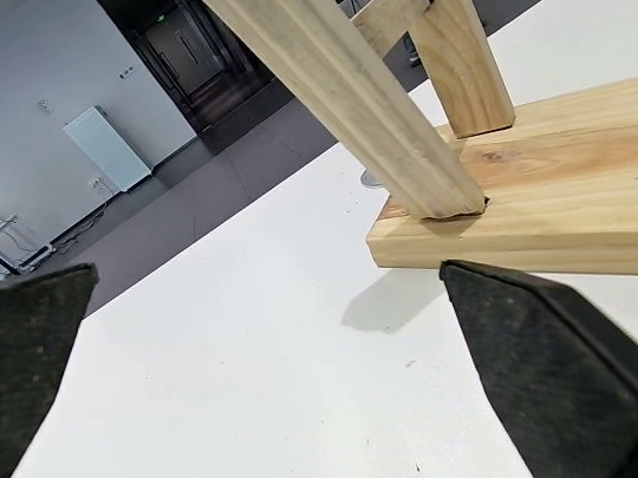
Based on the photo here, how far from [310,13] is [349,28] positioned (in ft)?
0.064

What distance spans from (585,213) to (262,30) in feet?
0.571

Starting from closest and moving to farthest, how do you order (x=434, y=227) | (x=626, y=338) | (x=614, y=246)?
(x=626, y=338)
(x=614, y=246)
(x=434, y=227)

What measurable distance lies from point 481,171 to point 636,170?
0.081 meters

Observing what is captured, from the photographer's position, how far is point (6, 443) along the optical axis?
2.26 inches

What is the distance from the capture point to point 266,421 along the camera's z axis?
0.216 metres

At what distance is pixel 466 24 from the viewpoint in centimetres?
24.4

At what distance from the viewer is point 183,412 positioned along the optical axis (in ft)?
0.862

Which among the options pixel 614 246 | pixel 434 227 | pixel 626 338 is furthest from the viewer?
pixel 434 227

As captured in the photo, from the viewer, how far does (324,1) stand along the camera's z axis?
0.157 m

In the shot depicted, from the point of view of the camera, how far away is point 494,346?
0.077m

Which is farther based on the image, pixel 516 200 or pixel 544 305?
pixel 516 200

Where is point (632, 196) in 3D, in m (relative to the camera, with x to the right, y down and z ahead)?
(0.145, -0.019, 0.179)

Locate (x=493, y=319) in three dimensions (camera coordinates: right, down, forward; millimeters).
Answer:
(36, 17, 77)

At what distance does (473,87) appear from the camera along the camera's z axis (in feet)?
0.882

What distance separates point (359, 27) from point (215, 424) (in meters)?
0.260

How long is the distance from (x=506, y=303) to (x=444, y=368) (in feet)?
0.425

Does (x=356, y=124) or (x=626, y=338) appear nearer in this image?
(x=626, y=338)

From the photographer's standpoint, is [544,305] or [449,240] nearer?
[544,305]

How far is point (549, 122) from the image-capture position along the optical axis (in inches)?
10.17

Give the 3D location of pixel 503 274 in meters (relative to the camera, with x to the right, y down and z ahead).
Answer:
(0.037, 0.007, 0.075)

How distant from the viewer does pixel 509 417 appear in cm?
7.5

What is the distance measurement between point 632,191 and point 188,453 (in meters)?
0.291
